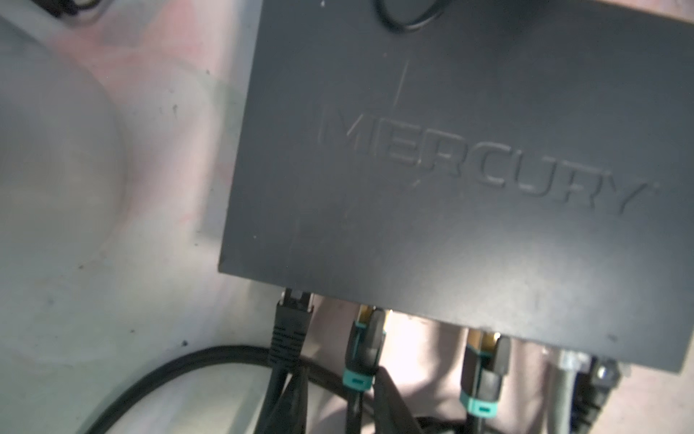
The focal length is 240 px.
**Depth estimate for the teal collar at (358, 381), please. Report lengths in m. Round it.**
about 0.09 m

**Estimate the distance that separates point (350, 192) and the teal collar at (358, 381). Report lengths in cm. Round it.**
about 6 cm

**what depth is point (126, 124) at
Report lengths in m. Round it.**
about 0.10 m

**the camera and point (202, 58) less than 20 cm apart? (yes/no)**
yes

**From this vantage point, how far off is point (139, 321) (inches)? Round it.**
about 4 in

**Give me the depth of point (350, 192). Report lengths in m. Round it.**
about 0.08 m

